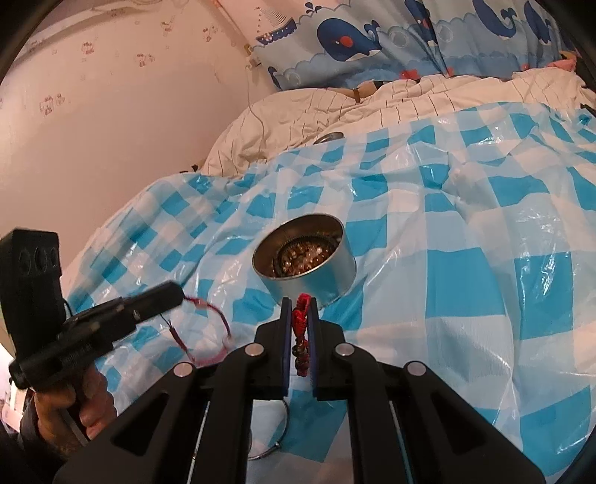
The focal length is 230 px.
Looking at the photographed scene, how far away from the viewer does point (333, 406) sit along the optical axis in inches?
5.29

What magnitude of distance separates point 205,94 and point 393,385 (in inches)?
52.76

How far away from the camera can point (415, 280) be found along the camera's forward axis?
144mm

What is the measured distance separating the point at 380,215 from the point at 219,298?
0.23 metres

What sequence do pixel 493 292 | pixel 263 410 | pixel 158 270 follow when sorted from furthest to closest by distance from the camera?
1. pixel 158 270
2. pixel 263 410
3. pixel 493 292

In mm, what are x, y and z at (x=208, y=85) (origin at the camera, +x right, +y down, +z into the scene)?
(-496, -895, 939)

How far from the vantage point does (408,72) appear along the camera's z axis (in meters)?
0.61

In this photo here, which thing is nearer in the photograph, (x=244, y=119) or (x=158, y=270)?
(x=158, y=270)

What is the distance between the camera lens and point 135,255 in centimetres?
41.2

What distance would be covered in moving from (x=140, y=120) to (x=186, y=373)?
109.1cm

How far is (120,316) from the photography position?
0.361 ft

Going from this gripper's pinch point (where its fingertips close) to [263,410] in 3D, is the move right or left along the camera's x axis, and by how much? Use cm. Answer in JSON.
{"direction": "left", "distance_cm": 3.0}

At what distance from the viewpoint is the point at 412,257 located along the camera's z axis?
15.7 centimetres

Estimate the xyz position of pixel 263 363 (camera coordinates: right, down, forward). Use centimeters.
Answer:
(-1.3, 4.0, 7.4)

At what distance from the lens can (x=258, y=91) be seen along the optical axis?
1.00 meters

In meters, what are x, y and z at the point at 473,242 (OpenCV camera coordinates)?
(0.128, -0.005, 0.133)

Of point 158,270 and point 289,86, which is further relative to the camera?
point 289,86

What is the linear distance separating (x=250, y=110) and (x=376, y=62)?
0.57m

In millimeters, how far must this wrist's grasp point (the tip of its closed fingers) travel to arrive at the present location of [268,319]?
107

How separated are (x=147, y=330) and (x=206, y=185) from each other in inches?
15.73

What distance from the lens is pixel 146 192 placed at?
43.5 cm

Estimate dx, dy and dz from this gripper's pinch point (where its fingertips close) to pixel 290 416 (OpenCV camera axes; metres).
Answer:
(-0.008, 0.090, 0.012)

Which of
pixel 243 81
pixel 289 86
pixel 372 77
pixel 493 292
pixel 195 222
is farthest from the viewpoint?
pixel 243 81

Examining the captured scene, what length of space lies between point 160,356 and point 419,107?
0.78 metres

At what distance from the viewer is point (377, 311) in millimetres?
150

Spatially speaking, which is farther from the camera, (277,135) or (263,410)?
(277,135)

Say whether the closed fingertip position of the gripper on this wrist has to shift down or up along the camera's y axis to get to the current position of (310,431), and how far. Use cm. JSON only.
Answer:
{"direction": "down", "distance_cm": 9.0}
